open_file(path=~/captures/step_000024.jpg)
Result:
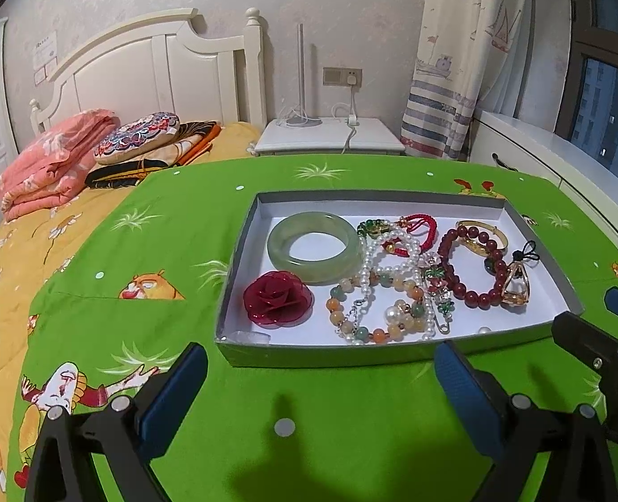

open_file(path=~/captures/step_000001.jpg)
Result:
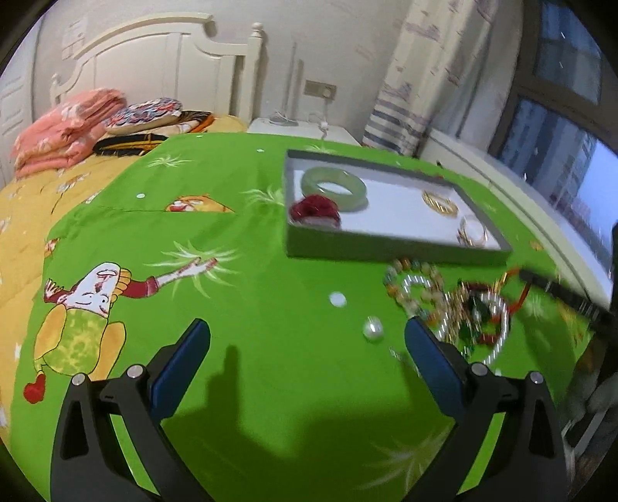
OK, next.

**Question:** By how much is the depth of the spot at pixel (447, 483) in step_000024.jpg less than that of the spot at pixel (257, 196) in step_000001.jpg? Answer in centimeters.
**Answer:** 15.5 centimeters.

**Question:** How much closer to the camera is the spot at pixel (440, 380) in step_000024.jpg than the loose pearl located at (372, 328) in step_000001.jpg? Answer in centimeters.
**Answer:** 4.9 centimeters.

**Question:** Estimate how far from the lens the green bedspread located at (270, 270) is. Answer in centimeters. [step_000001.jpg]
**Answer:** 18.2 centimeters.

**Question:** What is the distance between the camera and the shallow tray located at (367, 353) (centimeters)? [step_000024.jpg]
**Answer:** 15.0 centimeters.

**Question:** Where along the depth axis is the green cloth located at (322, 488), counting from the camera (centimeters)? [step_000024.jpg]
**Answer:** 10.8 centimeters.

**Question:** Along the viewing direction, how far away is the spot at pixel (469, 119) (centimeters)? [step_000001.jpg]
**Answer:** 74.5 centimeters.

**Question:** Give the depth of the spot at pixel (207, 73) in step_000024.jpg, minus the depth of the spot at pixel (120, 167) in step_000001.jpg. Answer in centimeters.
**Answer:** 38.2 centimeters.

